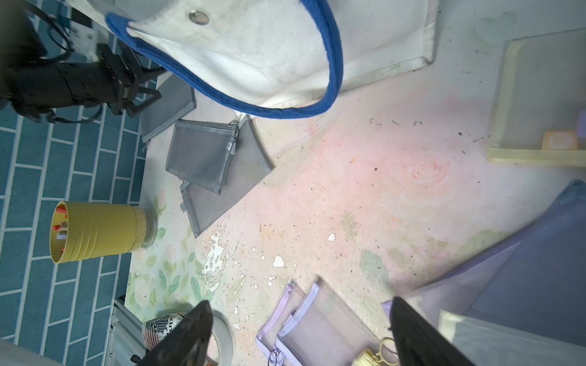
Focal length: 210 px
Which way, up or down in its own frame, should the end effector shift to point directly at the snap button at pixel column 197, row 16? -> Up.
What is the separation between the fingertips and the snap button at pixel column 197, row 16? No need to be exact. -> 18 cm.
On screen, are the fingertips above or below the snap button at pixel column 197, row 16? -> Below.
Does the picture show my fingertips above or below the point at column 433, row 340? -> Above.
